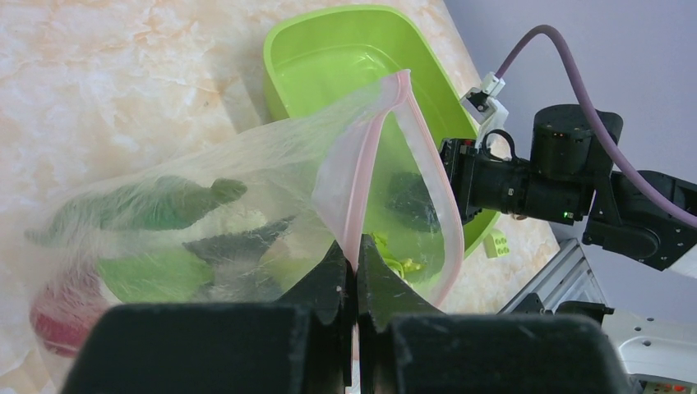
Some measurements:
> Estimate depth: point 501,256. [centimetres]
approximately 61.9 cm
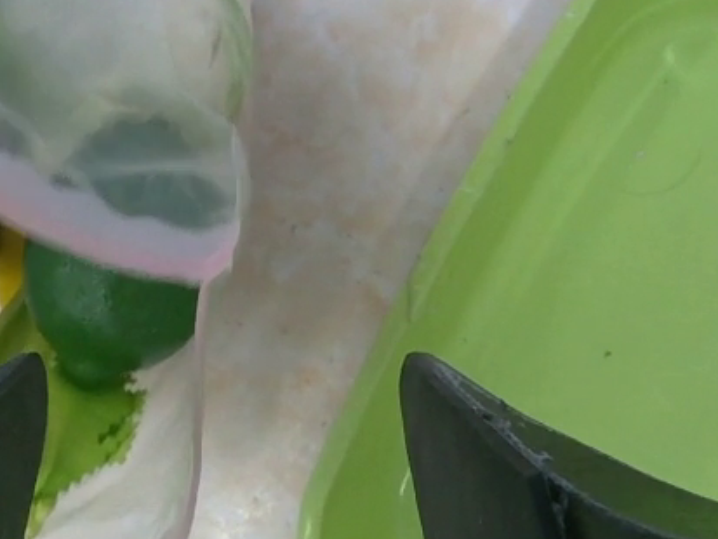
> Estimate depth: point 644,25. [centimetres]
approximately 36.9 cm
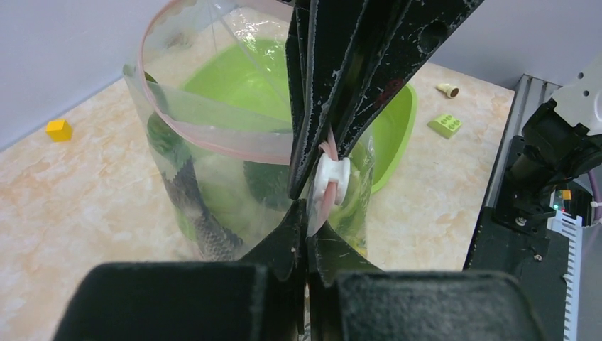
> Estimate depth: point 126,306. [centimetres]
approximately 3.1 cm
